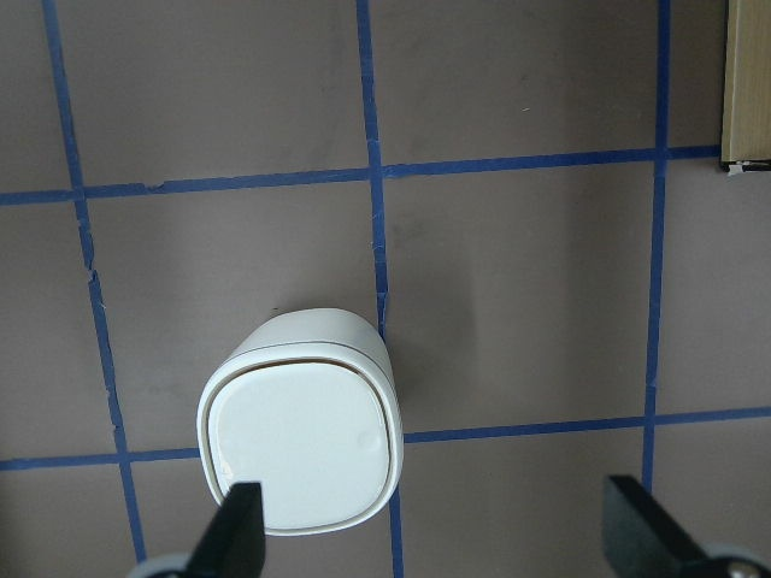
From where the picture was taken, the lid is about 34.8 cm away.
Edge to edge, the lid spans 11.6 cm.
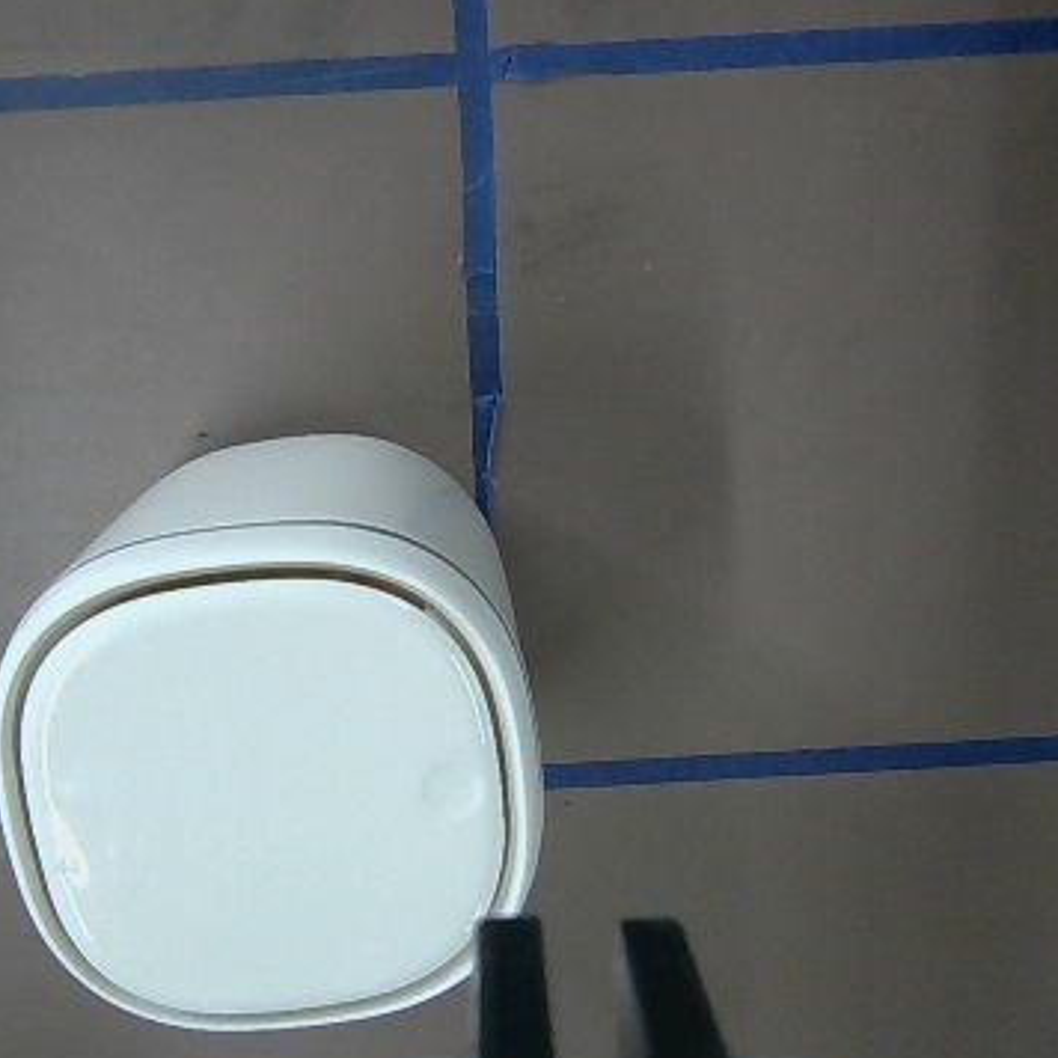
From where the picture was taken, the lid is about 32.2 cm away.
